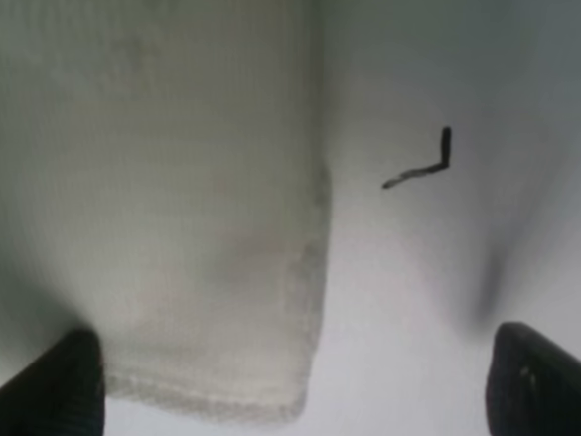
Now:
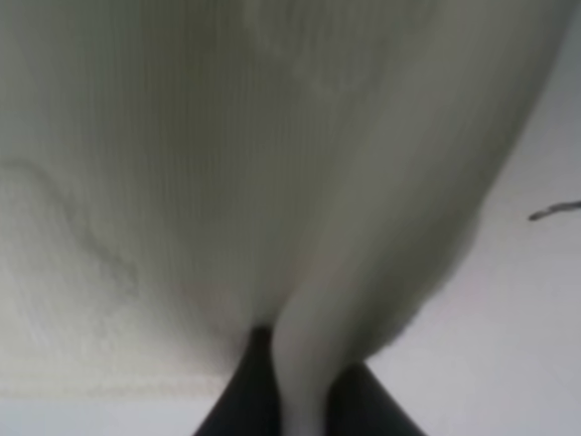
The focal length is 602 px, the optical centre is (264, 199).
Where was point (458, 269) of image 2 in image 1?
[326, 241]
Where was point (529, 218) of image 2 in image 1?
[383, 187]
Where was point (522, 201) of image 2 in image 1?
[376, 170]
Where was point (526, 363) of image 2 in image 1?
[403, 326]
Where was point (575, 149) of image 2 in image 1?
[418, 117]
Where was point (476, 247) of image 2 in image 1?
[339, 218]
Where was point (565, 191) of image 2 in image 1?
[414, 158]
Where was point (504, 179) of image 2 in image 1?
[356, 150]
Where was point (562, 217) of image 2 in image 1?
[415, 183]
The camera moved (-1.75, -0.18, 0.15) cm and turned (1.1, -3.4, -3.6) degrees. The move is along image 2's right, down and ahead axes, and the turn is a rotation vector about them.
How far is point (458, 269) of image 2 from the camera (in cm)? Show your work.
In image 1: (326, 241)
Lens distortion: small
Without the rotation = (326, 241) rotated by (-1.1, 3.4, 3.6) degrees = (359, 258)
Shift in x = 359 - 458 = -99 px
Pixels from centre = 359 - 264 = 95 px
Depth = (focal length * move right - pixels from centre * move ahead) / shift = (602 * (-1.75) - 95 * 0.15) / (-99) = (-1053.5 - 14.25) / (-99) = -1067.75 / (-99) = 10.8 cm
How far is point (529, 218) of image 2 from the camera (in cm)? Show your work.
In image 1: (383, 187)
Lens distortion: small
Without the rotation = (383, 187) rotated by (-1.1, 3.4, 3.6) degrees = (421, 207)
Shift in x = 421 - 529 = -108 px
Pixels from centre = 421 - 264 = 157 px
Depth = (focal length * move right - pixels from centre * move ahead) / shift = (602 * (-1.75) - 157 * 0.15) / (-108) = (-1053.5 - 23.55) / (-108) = -1077.05 / (-108) = 10.0 cm
